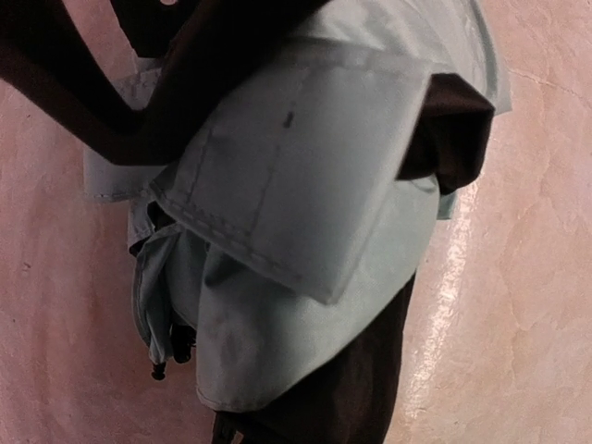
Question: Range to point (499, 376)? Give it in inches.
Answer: 3.8 inches

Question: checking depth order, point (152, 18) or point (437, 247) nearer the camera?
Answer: point (152, 18)

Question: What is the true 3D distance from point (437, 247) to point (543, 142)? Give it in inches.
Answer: 2.3 inches

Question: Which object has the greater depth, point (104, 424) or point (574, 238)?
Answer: point (104, 424)

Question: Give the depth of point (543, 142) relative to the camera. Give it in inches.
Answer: 3.8 inches

